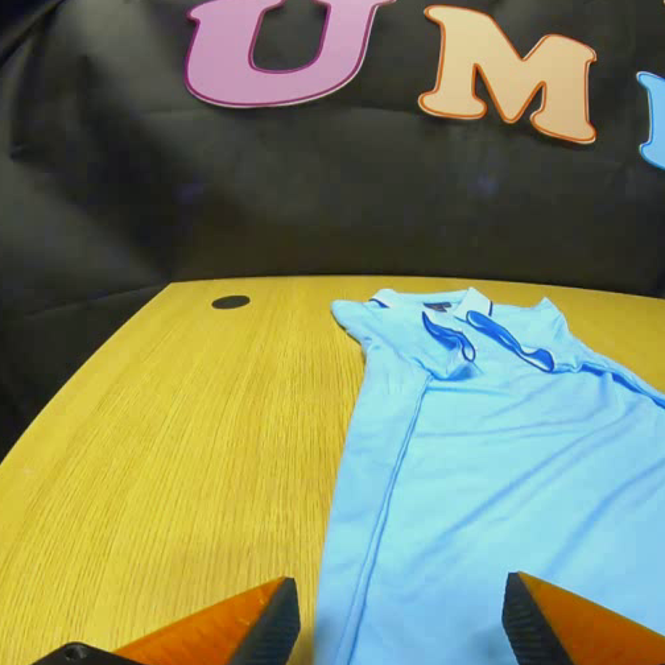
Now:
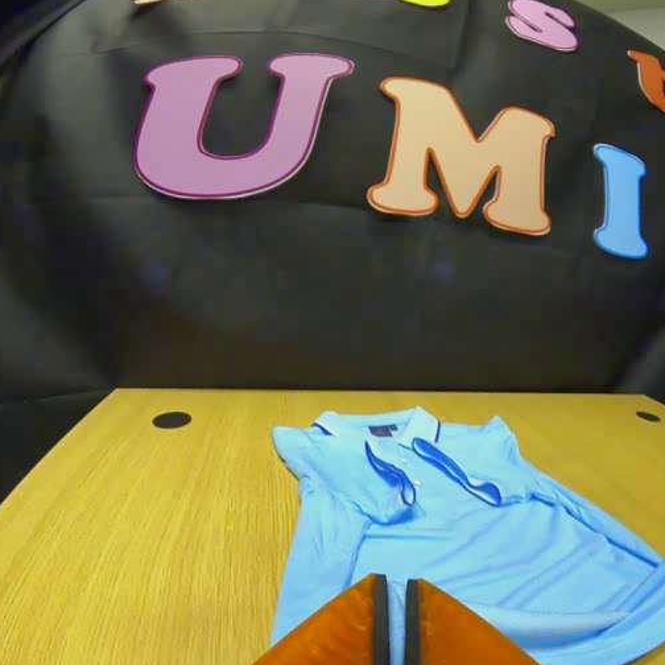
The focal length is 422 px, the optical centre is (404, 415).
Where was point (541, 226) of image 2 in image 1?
[587, 136]
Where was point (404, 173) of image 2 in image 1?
[452, 83]
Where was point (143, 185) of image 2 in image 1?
[195, 99]
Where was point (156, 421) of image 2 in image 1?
[215, 304]
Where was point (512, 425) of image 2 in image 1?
[561, 308]
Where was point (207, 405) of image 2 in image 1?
[265, 288]
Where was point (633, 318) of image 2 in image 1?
out of view
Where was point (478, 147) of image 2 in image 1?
[522, 64]
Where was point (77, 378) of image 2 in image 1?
[130, 277]
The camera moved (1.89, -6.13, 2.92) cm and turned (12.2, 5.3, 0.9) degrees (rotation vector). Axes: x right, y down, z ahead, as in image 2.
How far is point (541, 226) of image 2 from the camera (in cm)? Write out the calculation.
Match in image 1: (587, 136)
Lens distortion: too large to triangulate
Depth ≈ 63.6 cm
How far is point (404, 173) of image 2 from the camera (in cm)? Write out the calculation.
Match in image 1: (452, 83)
Lens distortion: too large to triangulate
Depth ≈ 54.7 cm
